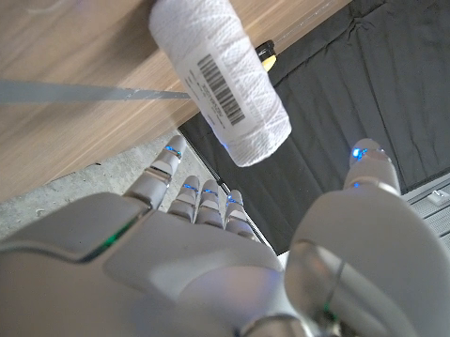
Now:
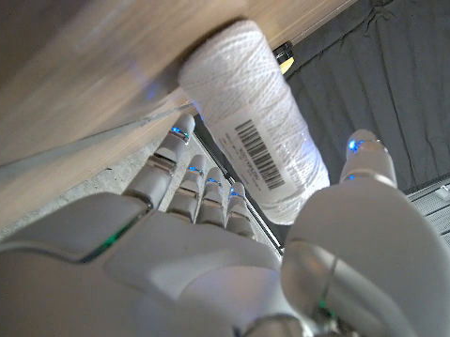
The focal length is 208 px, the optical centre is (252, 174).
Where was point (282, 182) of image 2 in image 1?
[242, 116]
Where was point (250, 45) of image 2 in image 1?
out of view
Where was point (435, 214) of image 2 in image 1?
[432, 217]
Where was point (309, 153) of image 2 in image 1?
[267, 93]
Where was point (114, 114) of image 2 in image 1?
[91, 60]
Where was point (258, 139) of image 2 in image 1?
[218, 73]
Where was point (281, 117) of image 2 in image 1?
[238, 56]
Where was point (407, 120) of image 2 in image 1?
[392, 123]
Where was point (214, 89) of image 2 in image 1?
[177, 27]
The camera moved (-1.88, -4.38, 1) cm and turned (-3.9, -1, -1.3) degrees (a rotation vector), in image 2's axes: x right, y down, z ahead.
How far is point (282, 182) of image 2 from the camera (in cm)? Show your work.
In image 1: (242, 116)
Lens distortion: small, but non-square pixels can throw off triangulation
Estimated depth ≈ 11.1 cm
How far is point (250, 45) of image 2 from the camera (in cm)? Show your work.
In image 1: out of view, so can't triangulate
Estimated depth ≈ 9.4 cm
